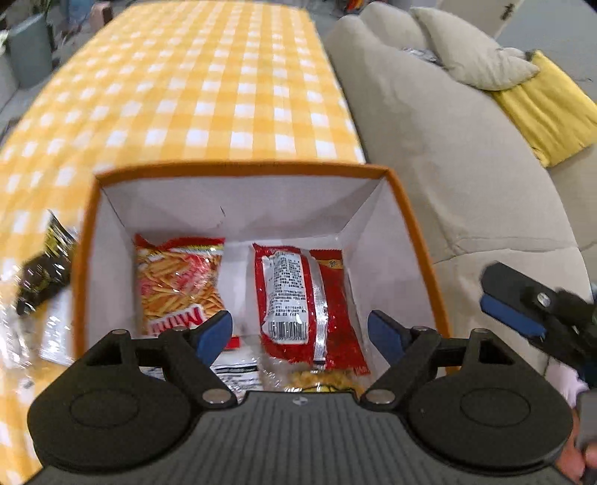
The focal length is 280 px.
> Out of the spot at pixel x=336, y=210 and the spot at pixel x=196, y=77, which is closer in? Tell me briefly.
Closer: the spot at pixel x=336, y=210
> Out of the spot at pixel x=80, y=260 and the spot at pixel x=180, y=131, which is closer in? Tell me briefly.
Closer: the spot at pixel x=80, y=260
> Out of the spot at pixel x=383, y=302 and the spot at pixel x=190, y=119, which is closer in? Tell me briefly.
Closer: the spot at pixel x=383, y=302
